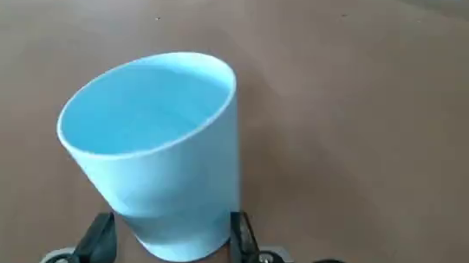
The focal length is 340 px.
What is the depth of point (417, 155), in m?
0.187
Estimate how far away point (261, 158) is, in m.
0.212
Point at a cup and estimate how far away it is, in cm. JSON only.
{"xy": [150, 130], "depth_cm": 18.0}
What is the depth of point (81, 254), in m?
0.111
